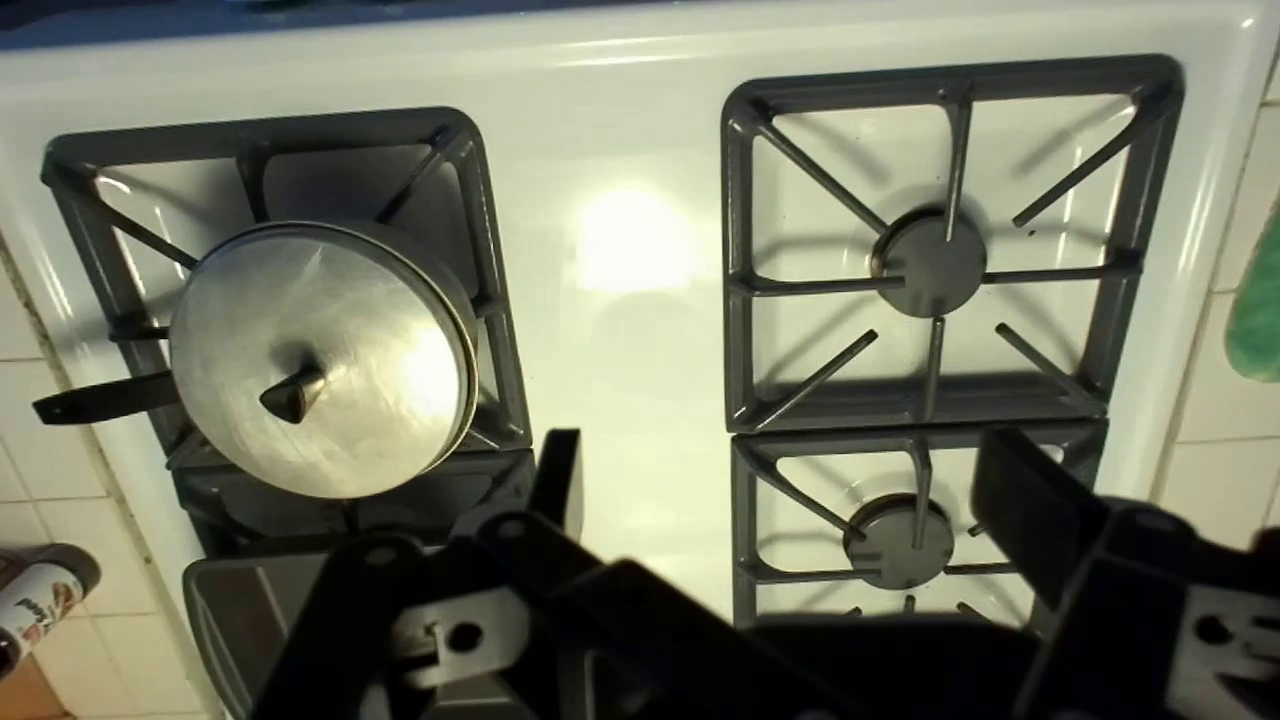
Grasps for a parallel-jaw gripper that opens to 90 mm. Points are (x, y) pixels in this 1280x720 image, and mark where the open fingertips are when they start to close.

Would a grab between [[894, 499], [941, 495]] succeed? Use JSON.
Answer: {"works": true}

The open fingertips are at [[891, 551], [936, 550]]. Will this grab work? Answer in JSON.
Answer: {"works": false, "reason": "slips"}

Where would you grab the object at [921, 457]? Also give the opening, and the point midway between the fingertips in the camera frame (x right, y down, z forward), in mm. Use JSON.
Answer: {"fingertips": [[897, 499], [938, 494]], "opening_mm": 29, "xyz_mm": [197, 96, 529]}

